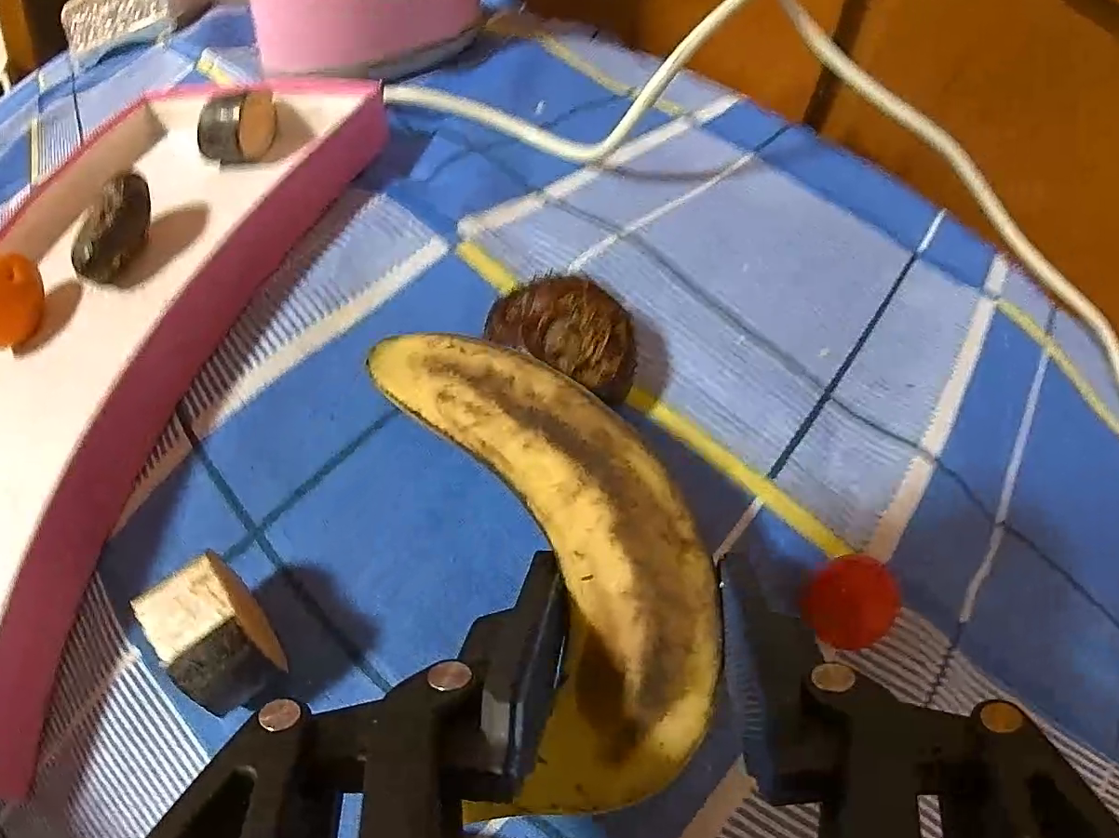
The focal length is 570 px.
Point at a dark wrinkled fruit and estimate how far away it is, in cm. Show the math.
Pixel: (566, 322)
Endpoints: (509, 294), (635, 360)
Apparent span = √((635 − 509)² + (360 − 294)²) = 142 px
Real span ≈ 4.1 cm
Distance = focal length × real span / apparent span = 570 × 4.1 / 142 = 16.5 cm
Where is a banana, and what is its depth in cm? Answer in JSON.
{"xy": [633, 708], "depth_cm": 8.6}
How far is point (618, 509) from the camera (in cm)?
10.0
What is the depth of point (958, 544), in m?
0.16
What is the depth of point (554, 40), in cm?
29.2
